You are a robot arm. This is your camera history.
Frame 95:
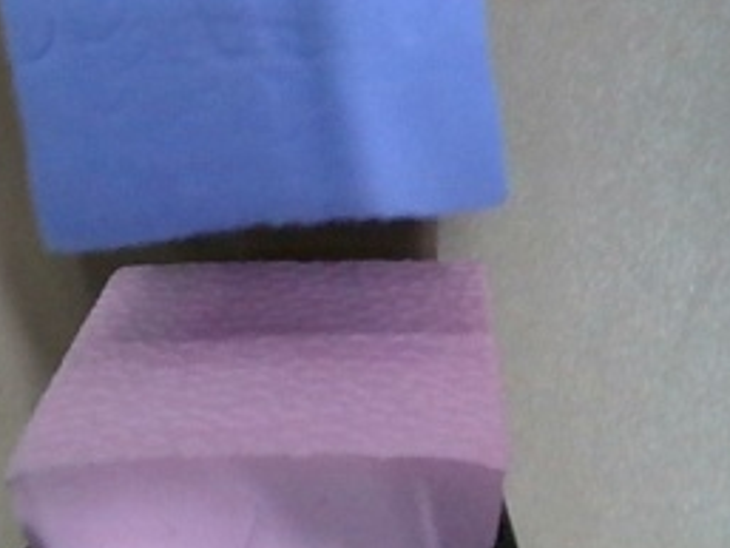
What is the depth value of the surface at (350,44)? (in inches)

About 4.9 inches.

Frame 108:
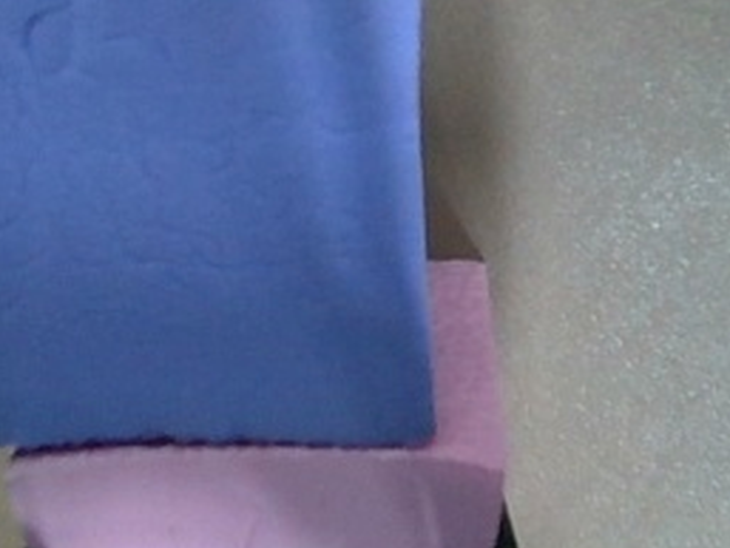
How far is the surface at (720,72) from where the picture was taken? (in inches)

About 6.5 inches.

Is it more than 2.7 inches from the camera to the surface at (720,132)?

Yes.

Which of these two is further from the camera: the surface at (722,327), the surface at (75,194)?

The surface at (722,327).

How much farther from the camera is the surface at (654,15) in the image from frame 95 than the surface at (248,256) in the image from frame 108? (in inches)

2.8 inches.

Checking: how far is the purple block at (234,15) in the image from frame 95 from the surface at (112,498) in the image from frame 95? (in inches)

About 2.2 inches.

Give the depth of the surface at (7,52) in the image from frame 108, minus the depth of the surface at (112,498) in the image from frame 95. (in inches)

-1.0 inches.

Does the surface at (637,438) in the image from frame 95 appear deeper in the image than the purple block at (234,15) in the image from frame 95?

Yes.

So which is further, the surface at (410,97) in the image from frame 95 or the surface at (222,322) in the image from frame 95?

The surface at (222,322) in the image from frame 95.

